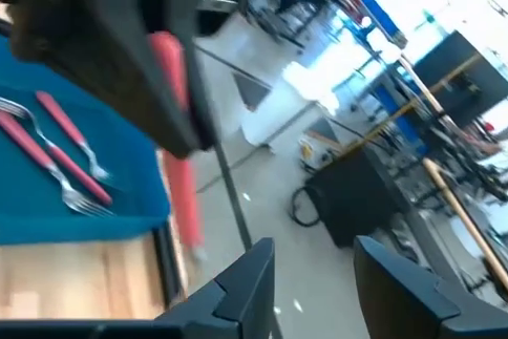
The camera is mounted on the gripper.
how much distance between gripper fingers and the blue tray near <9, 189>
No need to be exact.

Distance is 42 cm.

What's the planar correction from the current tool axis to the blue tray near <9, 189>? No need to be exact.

You'd move 32 cm to the left and 8 cm down.

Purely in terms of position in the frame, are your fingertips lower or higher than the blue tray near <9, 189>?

In the frame, the fingertips appear lower than the blue tray near <9, 189>.

